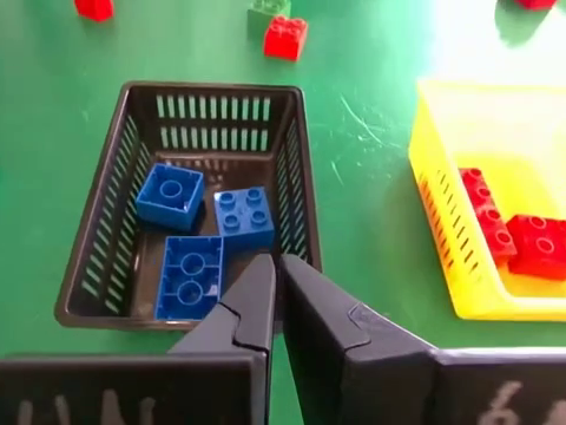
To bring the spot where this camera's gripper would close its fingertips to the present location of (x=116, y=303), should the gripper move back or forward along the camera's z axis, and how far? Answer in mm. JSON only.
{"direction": "forward", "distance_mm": 82}

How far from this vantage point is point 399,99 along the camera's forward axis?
0.330 metres

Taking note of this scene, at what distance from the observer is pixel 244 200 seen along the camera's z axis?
0.757 feet

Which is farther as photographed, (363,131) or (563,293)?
(363,131)

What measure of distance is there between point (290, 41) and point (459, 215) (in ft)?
0.699

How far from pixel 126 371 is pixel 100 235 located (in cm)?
16.5

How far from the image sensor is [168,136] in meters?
0.258

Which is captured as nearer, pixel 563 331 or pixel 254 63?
pixel 563 331

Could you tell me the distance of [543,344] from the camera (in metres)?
0.222

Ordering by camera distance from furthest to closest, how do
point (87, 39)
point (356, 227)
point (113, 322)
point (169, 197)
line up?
1. point (87, 39)
2. point (356, 227)
3. point (169, 197)
4. point (113, 322)

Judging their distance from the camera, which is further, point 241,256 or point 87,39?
point 87,39

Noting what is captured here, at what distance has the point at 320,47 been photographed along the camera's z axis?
14.29 inches

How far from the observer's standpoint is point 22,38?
33.3 centimetres

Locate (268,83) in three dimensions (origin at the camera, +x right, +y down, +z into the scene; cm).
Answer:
(-1.3, -10.9, 32.6)

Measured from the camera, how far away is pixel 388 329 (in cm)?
6.7

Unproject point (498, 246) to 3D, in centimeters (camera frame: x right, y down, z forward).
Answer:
(11.9, 1.9, 22.6)

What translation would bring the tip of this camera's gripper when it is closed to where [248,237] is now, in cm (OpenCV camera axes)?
(-2.1, -0.4, 10.9)

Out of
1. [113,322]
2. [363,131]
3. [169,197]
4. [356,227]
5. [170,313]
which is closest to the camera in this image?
[113,322]

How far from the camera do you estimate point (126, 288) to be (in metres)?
0.205

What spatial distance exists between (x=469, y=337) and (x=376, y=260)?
0.207 feet

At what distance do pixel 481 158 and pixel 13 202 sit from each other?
32.4 cm

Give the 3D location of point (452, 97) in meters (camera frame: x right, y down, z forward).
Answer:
(0.107, -0.073, 0.255)

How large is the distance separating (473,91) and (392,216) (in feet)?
0.305

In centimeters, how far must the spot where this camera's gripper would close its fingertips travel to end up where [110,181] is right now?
12.9

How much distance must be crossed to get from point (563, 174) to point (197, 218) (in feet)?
0.792

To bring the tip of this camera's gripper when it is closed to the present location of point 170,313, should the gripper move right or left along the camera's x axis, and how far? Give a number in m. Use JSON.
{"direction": "left", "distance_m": 0.057}

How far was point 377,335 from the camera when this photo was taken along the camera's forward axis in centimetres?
6.5
